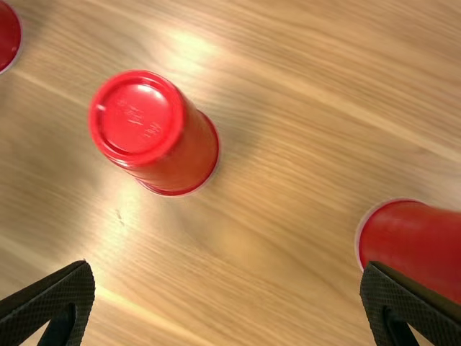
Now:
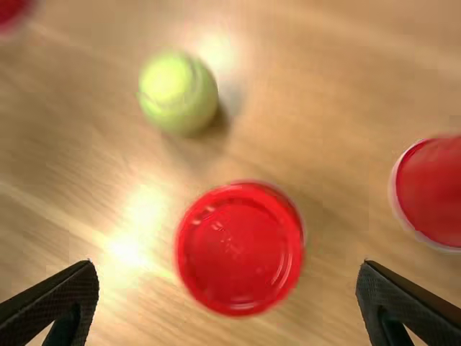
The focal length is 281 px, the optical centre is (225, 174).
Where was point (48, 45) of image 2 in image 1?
[36, 94]
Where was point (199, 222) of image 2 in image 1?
moved
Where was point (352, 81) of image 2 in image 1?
[330, 145]
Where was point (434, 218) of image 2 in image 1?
hidden
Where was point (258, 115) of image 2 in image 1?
[245, 175]
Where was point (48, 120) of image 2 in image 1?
[40, 172]
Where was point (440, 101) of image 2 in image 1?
[404, 168]
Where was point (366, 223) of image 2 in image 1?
[339, 275]
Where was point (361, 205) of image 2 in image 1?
[335, 259]
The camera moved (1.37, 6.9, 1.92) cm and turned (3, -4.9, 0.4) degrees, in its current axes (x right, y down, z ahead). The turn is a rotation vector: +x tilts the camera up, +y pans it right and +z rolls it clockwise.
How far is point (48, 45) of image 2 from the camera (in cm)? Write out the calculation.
Same point in image 1: (36, 94)
Lens distortion: small
With the camera's turn undone = (36, 94) rotated by (-3, 4.9, -0.4) degrees = (71, 114)
Disparity in y = 114 - 45 = 69 px
Pixels from centre = 114 - 174 = -60 px
Depth = (focal length · move down - pixels from centre · move ahead) / disparity = (281 · 6.9 - (-60) · 1.92) / 69 = (1938.9 - (-115.2)) / 69 = 2054.1 / 69 = 29.8 cm
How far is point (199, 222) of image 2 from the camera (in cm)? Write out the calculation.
Same point in image 1: it moved, so can't triangulate
Depth by eye ≈ 13.4 cm
